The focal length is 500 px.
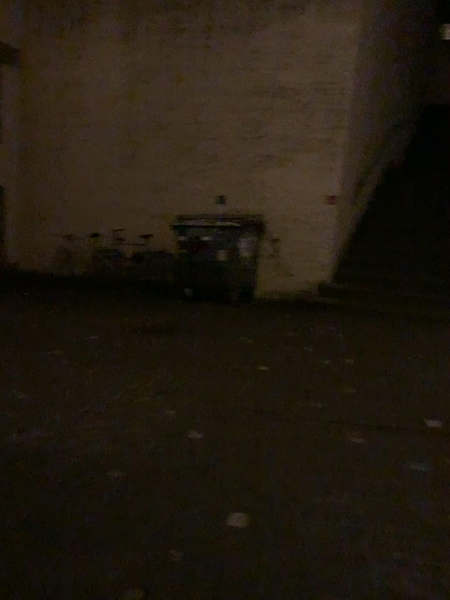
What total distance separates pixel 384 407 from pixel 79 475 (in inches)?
91.0

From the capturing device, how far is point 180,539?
83.9 inches

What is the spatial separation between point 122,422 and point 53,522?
1.17 m

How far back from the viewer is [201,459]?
287cm

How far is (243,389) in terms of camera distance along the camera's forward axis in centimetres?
412

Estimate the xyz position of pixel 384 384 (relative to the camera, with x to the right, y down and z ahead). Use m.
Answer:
(1.37, 0.78, 4.26)

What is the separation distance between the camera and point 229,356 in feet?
16.1

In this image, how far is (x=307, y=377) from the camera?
173 inches

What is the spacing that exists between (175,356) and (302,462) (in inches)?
86.5

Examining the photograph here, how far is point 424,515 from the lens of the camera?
2.40 meters

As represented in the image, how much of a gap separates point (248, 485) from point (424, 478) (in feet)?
3.28

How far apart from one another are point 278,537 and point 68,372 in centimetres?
266

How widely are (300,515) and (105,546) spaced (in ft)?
2.95

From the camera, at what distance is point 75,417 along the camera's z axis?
3.39 metres

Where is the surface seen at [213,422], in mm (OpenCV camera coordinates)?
(-75, 890, 3449)

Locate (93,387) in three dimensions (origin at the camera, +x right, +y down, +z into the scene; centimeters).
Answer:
(-105, 75, 399)

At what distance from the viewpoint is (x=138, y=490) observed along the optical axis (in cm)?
251

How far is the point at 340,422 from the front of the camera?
3.54 meters
